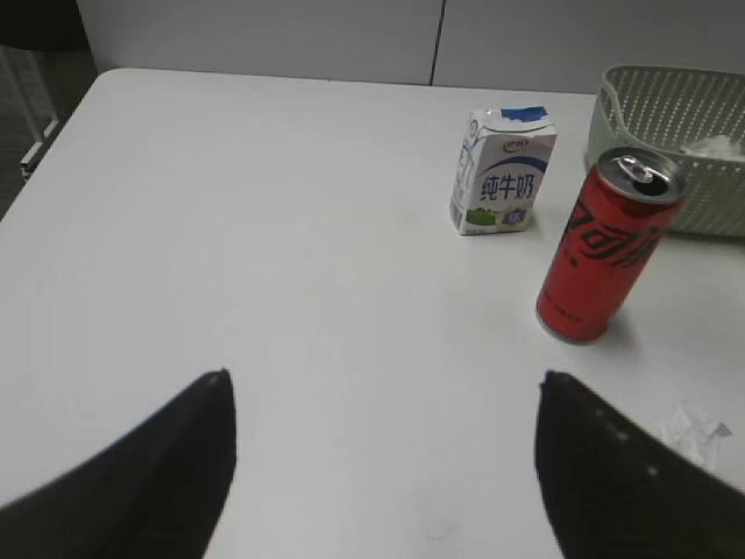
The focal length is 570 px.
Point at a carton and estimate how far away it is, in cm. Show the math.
Position in the image: (504, 172)
Endpoints: (482, 234), (518, 108)
Size in the image = sqrt((518 - 482)**2 + (234 - 108)**2) = 131 px
Actual size ~ 10.9 cm
Depth = focal length * actual size / size in the image = 570 * 10.9 / 131 = 47.4 cm
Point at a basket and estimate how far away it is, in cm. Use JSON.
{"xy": [675, 139], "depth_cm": 62.4}
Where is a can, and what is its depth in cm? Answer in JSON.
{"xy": [603, 250], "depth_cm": 36.3}
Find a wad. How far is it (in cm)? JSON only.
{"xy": [697, 429], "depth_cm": 34.3}
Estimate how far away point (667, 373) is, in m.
0.410
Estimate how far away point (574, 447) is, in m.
0.099
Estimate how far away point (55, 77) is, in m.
0.747
